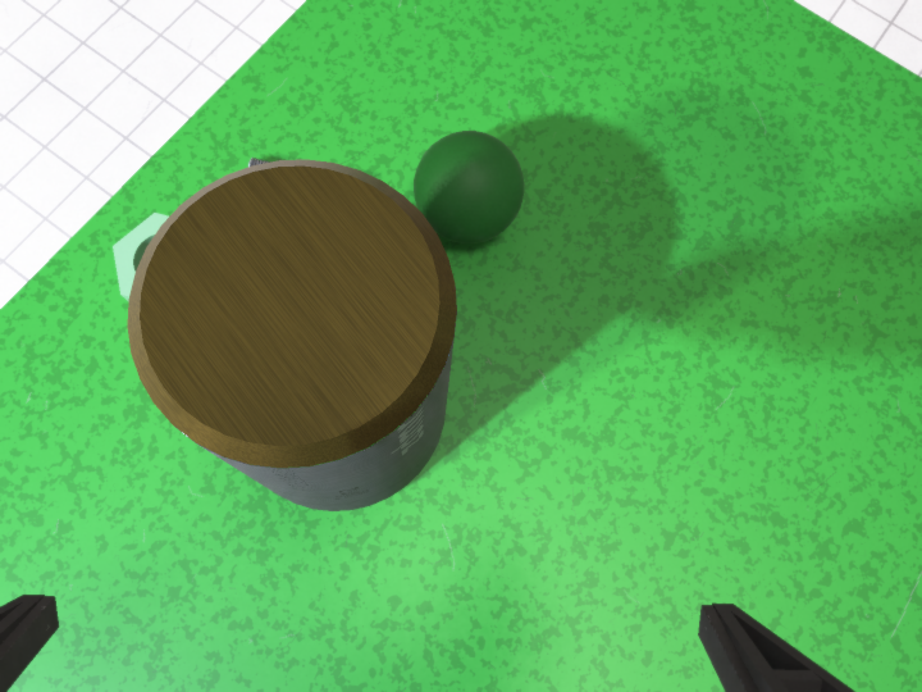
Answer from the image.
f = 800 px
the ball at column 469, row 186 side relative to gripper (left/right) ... right
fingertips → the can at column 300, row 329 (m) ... 0.079
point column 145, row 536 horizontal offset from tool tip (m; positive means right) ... -0.094
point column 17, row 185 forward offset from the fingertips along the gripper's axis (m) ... 0.209
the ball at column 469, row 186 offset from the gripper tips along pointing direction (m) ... 0.173
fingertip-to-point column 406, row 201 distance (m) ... 0.105
